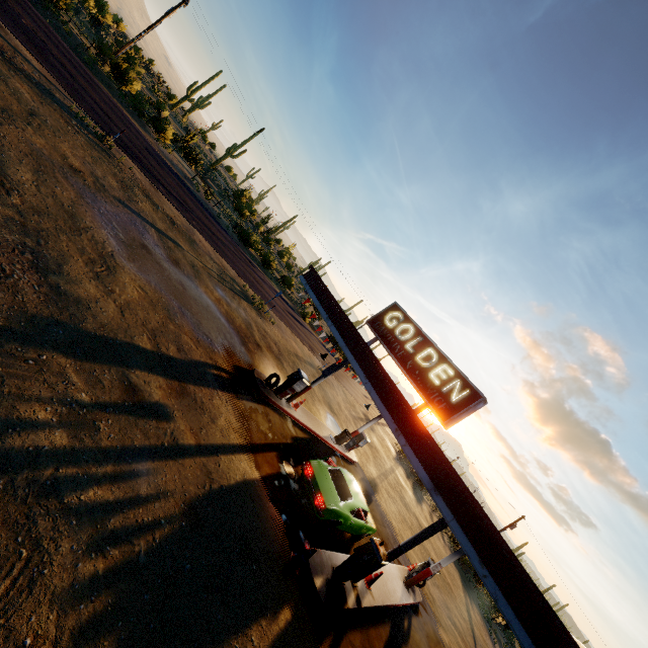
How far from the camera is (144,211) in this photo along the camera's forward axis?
14.1 m

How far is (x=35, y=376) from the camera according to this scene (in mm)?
5312

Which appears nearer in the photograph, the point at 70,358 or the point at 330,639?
the point at 70,358

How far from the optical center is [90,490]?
494cm

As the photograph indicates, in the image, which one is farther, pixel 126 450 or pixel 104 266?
pixel 104 266

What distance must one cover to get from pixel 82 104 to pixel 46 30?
6.70 m

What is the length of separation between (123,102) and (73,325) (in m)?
24.8

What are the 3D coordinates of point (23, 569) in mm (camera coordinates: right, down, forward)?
(-3498, 2861, 3775)

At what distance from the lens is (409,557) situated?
19.0 metres

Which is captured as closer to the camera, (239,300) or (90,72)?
(239,300)

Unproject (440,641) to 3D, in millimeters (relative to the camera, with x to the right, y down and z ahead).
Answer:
(5425, 14726, 15031)

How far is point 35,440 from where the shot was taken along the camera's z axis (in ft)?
15.3

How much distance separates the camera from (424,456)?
7844mm

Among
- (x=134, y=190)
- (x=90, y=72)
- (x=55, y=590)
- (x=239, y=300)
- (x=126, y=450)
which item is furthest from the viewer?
(x=90, y=72)

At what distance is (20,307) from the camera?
5.82 meters

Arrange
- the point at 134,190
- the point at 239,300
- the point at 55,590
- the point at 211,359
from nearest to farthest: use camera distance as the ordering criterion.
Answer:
the point at 55,590
the point at 211,359
the point at 134,190
the point at 239,300

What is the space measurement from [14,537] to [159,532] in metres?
2.18

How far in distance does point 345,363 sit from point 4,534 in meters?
12.3

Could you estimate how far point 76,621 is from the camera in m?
3.91

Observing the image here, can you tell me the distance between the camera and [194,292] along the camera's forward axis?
13.8 m

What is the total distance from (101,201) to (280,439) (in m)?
10.7

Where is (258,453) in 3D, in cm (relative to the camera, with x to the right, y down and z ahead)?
(-209, 413, 1037)

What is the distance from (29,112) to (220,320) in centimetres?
916
